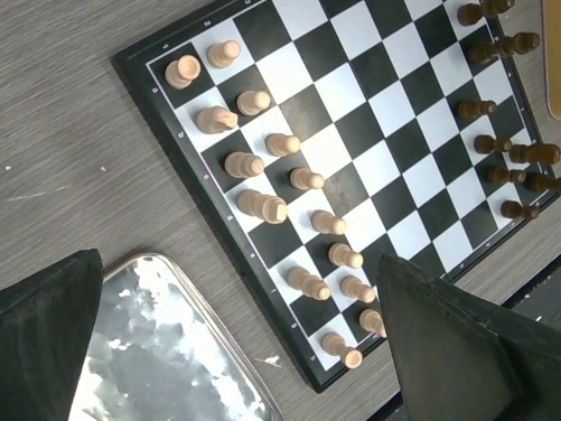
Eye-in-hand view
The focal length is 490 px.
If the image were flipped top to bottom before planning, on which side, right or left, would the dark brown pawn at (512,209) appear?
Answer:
right
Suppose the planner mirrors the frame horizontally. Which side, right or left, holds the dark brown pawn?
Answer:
left
